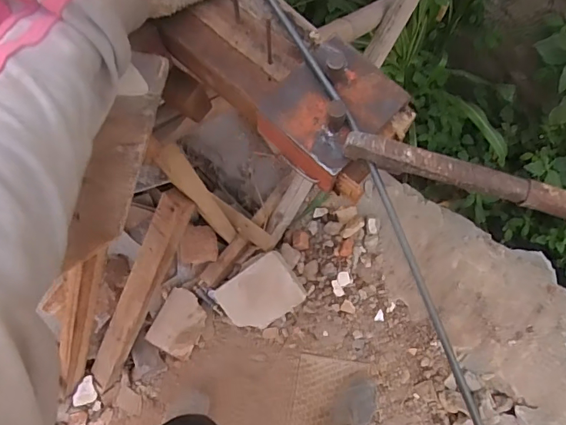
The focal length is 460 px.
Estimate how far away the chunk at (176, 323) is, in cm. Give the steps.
Endpoints: (194, 293), (161, 350)
Actual size ~ 17.7 cm
Apparent size = sqrt((194 - 161)**2 + (350 - 293)**2) = 66 px
Distance from the camera = focal length * actual size / apparent size = 460 * 17.7 / 66 = 123.4 cm
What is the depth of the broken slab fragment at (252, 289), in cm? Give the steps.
Endpoints: (228, 317), (292, 271)
Actual size ~ 21.3 cm
Apparent size = sqrt((292 - 228)**2 + (317 - 271)**2) = 79 px
Distance from the camera = focal length * actual size / apparent size = 460 * 21.3 / 79 = 124.0 cm
